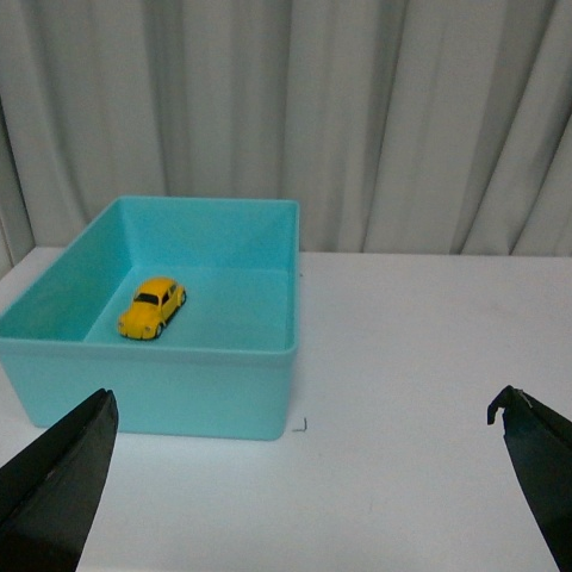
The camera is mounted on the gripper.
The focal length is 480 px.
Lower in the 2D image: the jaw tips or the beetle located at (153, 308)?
The jaw tips are lower in the 2D image.

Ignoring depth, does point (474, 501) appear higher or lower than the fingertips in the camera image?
Point (474, 501) is lower in the camera image.

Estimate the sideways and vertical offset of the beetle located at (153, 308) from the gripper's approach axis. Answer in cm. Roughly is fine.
Go 12 centimetres left and 20 centimetres down.

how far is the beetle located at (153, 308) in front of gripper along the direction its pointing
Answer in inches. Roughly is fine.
14 inches along the approach axis.

